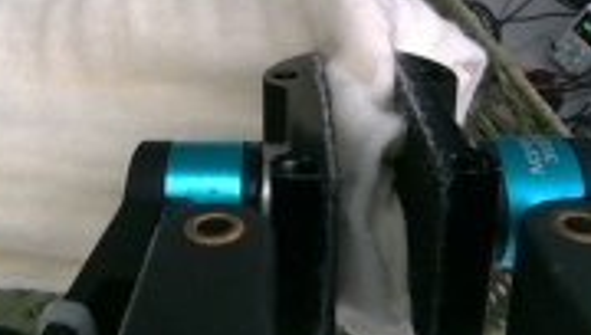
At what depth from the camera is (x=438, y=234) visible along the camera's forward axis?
0.266 ft

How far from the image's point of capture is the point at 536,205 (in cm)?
7.4

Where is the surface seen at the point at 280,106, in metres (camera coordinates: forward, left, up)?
(0.098, 0.002, 0.008)

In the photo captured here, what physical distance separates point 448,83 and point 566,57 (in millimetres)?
1552

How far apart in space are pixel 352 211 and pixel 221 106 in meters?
0.05

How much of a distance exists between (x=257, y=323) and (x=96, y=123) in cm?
8.3

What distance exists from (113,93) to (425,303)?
0.07 m

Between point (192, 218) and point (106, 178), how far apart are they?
0.06 meters

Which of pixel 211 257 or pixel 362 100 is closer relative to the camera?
pixel 211 257

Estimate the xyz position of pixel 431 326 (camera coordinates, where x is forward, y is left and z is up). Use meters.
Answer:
(0.085, -0.016, -0.018)

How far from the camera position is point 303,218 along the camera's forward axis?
3.18 inches

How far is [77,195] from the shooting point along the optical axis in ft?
0.42

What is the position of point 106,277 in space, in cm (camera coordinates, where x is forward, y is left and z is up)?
(7.0, 1.8, -1.0)

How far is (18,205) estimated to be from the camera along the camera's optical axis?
0.13 metres

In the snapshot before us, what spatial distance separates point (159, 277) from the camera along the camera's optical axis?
6.2 centimetres

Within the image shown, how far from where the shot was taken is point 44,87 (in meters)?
0.13

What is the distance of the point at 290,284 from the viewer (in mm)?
83

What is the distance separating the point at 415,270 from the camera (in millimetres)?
89
